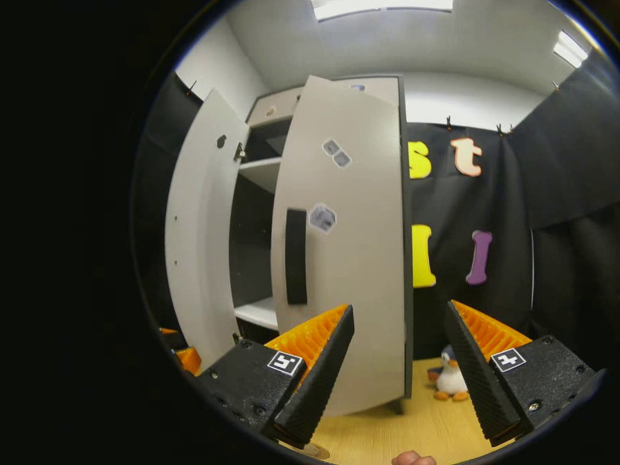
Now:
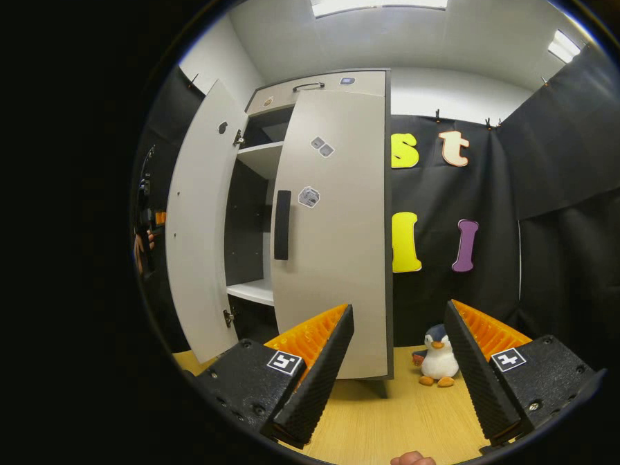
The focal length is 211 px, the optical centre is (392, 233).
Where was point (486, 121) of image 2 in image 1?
[498, 127]
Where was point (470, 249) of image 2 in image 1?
[484, 261]
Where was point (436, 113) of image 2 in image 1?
[447, 119]
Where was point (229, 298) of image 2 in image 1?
[237, 321]
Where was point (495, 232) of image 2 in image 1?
[509, 243]
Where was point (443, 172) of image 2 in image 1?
[457, 182]
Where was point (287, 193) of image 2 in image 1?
[296, 217]
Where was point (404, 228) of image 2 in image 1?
[418, 241]
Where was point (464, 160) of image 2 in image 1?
[477, 169]
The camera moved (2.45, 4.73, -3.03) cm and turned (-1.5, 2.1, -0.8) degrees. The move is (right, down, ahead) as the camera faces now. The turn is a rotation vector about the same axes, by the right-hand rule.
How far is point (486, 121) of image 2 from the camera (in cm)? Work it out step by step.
In image 1: (498, 127)
Lens distortion: too large to triangulate
Depth by eye ≈ 103.7 cm
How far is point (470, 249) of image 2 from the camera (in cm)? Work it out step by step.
In image 1: (484, 261)
Lens distortion: too large to triangulate
Depth by eye ≈ 99.1 cm
